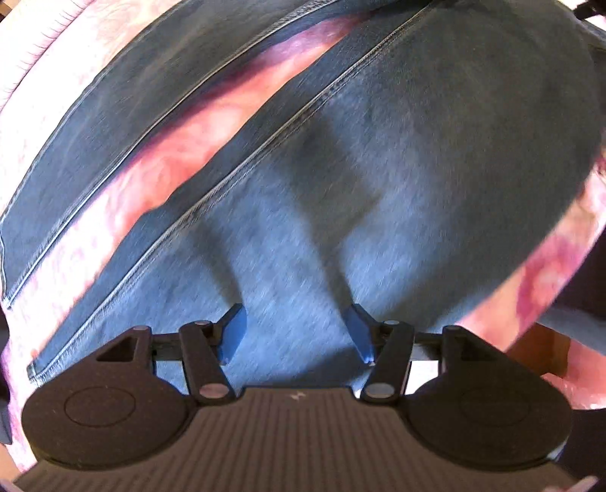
How much distance separates the camera from the spot at x=256, y=218? (in centimeters) Number only.
Answer:
18.1
depth from camera for the spot at x=88, y=243
(in centimeters) Number only.
Answer:
21.0
How far from the camera would you say the spot at x=421, y=32 is? (in centimeters) Number only.
Answer:
17.3
Can you tell how far the spot at x=506, y=104 is from the camera? (in centimeters) Number only.
Answer:
15.9
